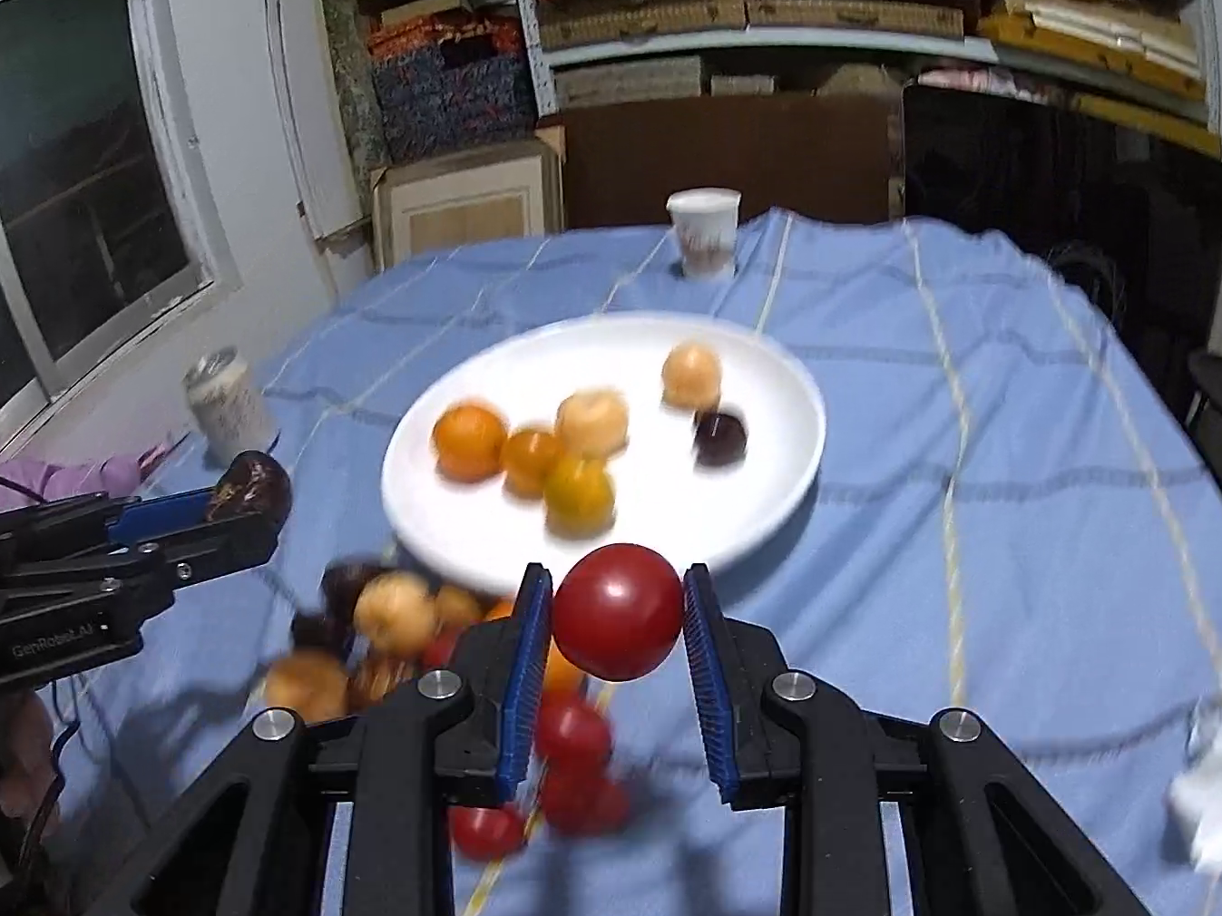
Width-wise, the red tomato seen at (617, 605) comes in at 2.7 cm.
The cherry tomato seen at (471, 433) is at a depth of 31.1 cm.
